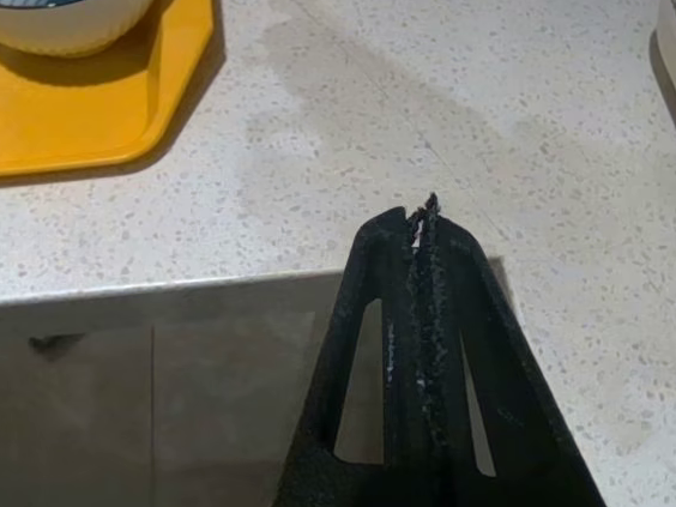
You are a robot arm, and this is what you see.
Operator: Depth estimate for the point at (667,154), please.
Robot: 401 mm
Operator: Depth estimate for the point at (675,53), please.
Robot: 394 mm
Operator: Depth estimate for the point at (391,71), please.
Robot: 426 mm
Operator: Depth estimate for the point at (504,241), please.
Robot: 372 mm
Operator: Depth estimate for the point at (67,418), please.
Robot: 1214 mm
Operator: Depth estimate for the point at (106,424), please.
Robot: 1211 mm
